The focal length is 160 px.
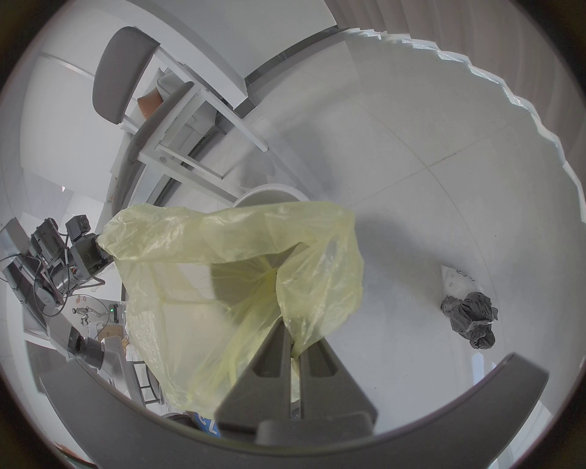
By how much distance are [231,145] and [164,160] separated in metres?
0.792

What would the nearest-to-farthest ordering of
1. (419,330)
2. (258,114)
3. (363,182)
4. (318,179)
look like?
(419,330) < (363,182) < (318,179) < (258,114)

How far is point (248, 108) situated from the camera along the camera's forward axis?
0.928 meters

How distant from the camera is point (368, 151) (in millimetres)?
424

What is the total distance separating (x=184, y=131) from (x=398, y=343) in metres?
1.541

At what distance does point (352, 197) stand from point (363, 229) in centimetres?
10.0

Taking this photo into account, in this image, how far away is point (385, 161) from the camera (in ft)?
1.284

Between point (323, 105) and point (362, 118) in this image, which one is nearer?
point (362, 118)

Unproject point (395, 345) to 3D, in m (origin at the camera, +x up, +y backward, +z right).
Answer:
(-0.250, -0.272, 0.233)

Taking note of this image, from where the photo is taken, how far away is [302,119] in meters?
0.628

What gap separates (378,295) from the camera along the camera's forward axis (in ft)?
1.072

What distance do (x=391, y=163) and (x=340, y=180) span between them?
0.158m

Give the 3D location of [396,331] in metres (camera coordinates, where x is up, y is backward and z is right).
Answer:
(-0.215, -0.281, 0.234)

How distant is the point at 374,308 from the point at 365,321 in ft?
0.125

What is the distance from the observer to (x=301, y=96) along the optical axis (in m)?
0.694

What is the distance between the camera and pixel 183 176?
30.2cm

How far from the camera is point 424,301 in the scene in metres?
0.269

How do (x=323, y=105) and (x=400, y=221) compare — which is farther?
(x=323, y=105)

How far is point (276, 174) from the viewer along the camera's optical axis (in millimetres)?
606

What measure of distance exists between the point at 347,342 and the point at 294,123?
854 millimetres

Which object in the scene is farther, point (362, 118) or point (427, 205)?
point (362, 118)

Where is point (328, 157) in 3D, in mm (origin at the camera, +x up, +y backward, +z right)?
(263, -495, 123)

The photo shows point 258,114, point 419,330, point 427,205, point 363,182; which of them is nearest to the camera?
point 419,330
